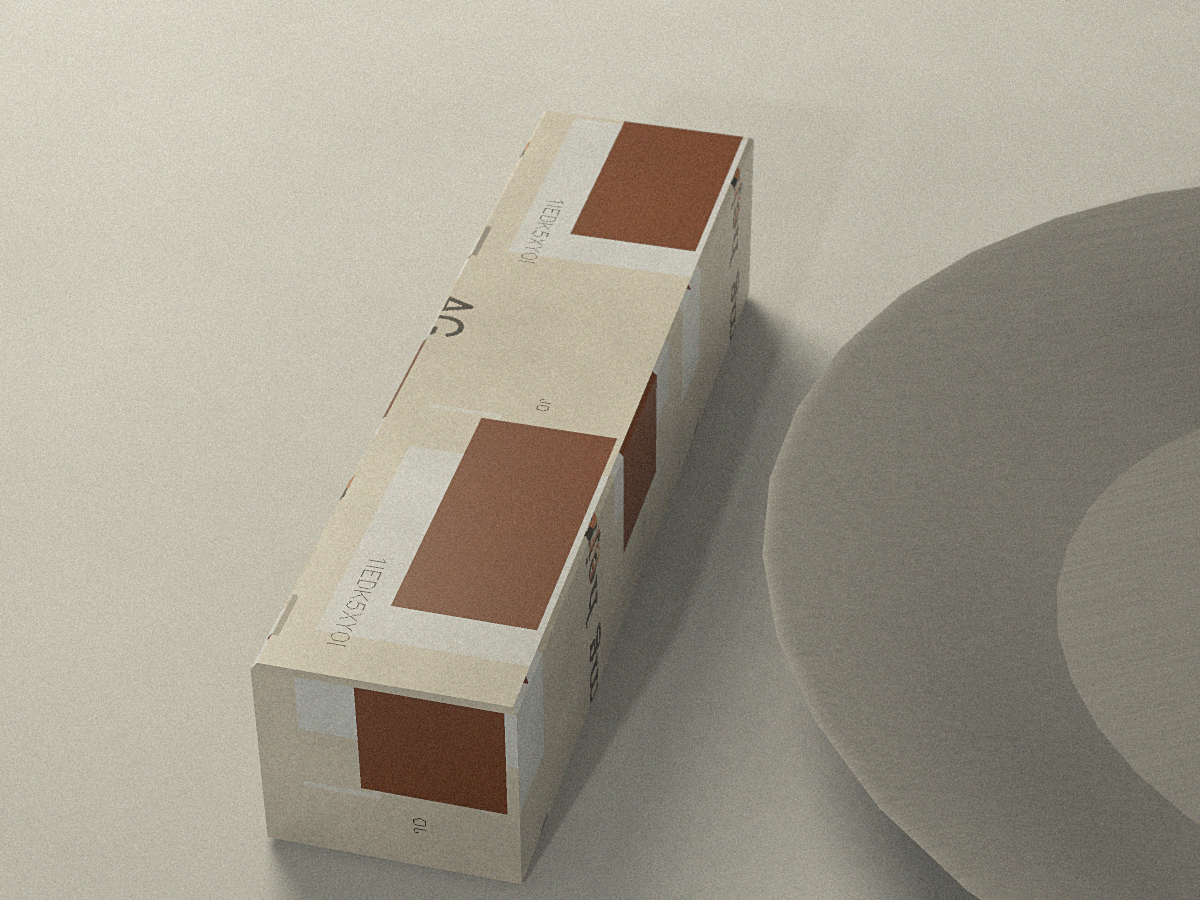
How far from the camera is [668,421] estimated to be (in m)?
0.520

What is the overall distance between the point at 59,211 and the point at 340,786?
0.200 metres

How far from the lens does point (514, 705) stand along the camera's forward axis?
43.6cm

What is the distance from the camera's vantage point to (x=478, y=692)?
0.438m

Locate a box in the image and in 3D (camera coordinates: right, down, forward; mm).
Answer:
(507, 505), at (-15, 9, 473)

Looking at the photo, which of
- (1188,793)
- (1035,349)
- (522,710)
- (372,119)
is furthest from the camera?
(372,119)

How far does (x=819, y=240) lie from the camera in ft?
1.972

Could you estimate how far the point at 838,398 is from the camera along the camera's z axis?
524mm

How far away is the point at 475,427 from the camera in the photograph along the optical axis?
1.607 ft

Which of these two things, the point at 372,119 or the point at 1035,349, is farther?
the point at 372,119

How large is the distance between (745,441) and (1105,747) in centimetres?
10.3

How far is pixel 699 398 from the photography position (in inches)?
21.55

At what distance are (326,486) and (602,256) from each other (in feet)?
0.215

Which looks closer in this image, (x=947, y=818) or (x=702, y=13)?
(x=947, y=818)

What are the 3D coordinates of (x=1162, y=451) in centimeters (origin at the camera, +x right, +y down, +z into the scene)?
(10.3, 0.0, 53.8)

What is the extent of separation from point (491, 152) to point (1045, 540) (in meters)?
0.171

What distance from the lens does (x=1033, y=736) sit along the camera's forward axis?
471 mm

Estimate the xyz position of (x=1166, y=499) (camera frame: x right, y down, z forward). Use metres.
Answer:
(0.101, 0.009, 0.527)
